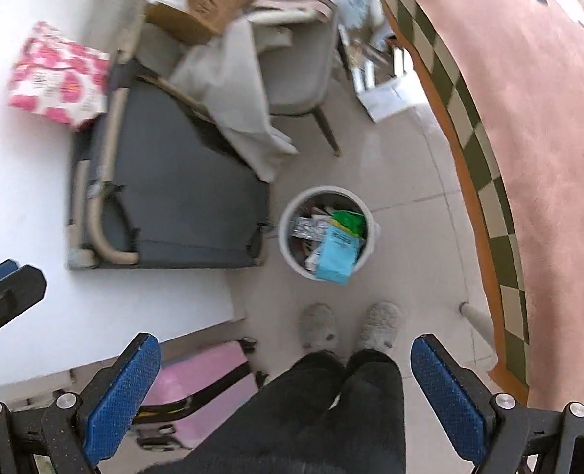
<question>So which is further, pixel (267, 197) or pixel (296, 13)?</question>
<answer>Pixel (267, 197)</answer>
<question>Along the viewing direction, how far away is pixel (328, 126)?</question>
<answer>0.811 m</answer>
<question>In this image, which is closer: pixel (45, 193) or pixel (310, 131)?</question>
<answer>Pixel (45, 193)</answer>
